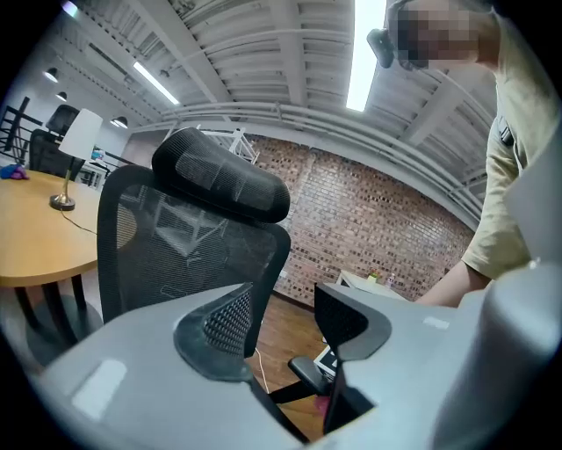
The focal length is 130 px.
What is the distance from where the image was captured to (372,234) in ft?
5.503

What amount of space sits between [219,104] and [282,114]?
122.0cm

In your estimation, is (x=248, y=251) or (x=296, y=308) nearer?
(x=248, y=251)

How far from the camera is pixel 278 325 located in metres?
1.201

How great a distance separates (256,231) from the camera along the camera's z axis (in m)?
0.390

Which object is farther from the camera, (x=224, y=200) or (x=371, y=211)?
(x=371, y=211)

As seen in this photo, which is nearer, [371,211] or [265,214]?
[265,214]

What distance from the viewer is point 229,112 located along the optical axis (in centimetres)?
192.5

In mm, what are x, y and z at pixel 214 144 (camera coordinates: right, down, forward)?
(-171, -193, 286)

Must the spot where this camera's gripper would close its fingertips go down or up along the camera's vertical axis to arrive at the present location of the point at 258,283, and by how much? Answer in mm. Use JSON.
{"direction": "down", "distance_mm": 142}

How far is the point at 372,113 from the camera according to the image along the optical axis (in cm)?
135.8

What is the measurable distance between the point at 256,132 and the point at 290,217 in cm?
170.6

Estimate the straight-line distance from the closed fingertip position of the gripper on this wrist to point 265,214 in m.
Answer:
0.280

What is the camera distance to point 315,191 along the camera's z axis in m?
1.881

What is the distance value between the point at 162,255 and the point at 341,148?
237.1 centimetres

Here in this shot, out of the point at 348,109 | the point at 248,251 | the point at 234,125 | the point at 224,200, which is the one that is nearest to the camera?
the point at 224,200

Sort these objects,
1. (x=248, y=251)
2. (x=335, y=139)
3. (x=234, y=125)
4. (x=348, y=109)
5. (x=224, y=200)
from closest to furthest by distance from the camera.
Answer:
(x=224, y=200), (x=248, y=251), (x=348, y=109), (x=335, y=139), (x=234, y=125)

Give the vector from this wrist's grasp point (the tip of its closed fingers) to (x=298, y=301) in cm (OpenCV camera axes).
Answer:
(21.8, 110.3, 162.4)

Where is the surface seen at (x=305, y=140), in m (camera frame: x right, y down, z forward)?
(0.375, -1.339, 1.977)

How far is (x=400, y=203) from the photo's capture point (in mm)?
1636

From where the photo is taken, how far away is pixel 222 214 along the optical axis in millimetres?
323

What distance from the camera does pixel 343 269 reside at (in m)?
1.698

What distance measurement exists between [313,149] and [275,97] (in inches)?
45.80

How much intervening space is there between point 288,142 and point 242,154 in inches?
30.94

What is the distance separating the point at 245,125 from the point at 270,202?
2687 mm

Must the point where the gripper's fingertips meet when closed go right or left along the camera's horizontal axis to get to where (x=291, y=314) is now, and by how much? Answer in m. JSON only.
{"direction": "right", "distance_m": 0.114}

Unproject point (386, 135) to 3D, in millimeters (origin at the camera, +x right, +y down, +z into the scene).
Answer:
(1337, -1095, 1256)
